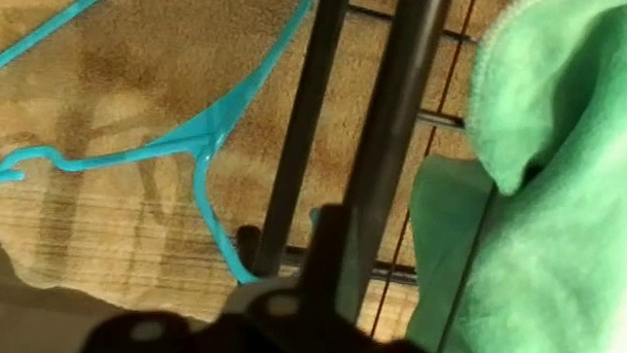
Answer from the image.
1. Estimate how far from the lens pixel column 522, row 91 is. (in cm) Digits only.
20.5
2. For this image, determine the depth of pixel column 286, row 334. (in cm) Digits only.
11.0
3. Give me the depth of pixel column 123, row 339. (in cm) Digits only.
10.9
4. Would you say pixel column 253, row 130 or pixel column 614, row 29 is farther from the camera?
pixel column 253, row 130
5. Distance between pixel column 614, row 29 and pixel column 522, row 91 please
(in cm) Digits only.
3.0
